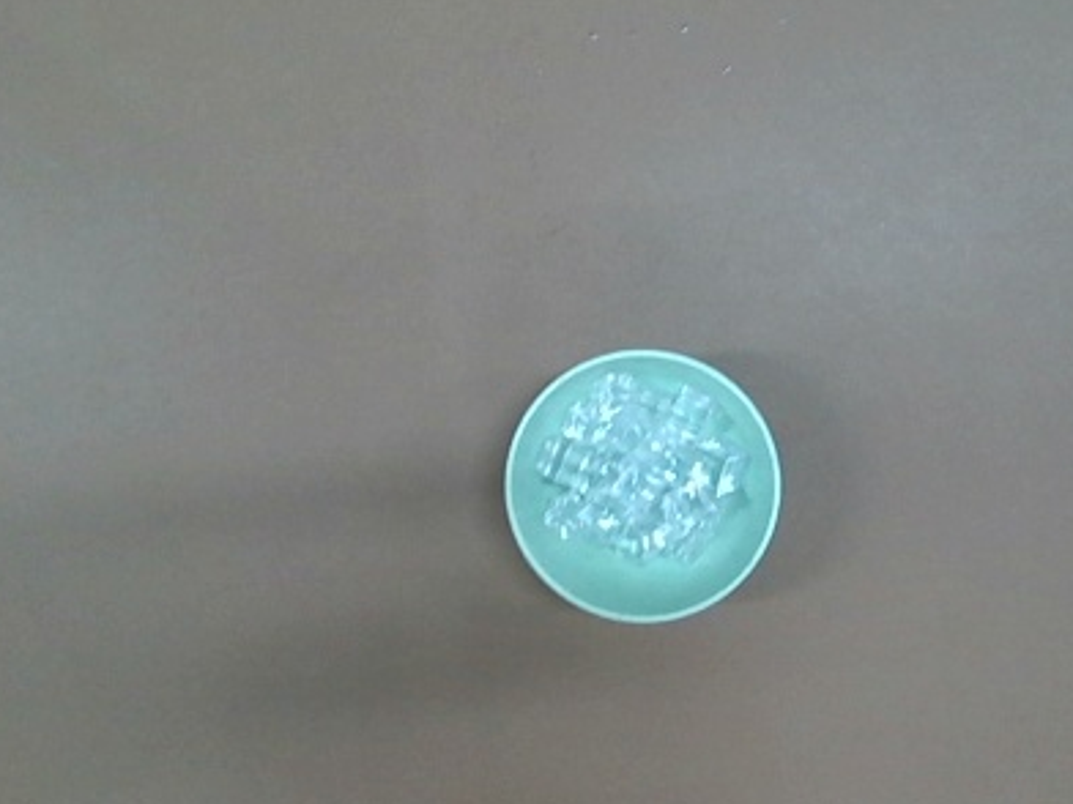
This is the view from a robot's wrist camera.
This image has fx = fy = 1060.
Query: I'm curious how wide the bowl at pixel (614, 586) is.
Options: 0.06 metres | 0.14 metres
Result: 0.14 metres
